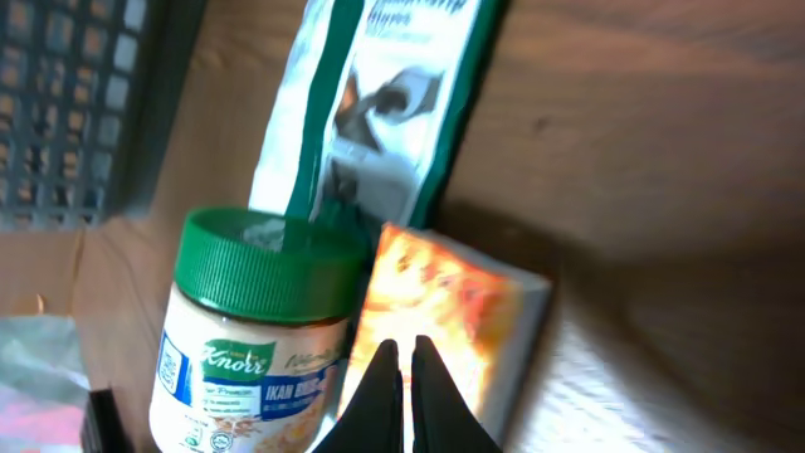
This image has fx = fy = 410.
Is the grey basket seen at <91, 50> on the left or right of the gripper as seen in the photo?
Should be left.

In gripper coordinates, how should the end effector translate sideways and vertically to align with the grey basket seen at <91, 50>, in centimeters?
Go 25.5 centimeters left and 6.3 centimeters up.

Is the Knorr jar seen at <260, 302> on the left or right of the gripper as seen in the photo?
Should be left.

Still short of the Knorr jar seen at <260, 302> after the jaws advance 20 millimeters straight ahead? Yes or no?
yes

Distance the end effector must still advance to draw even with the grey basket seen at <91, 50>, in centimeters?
Around 28.7 centimeters forward.

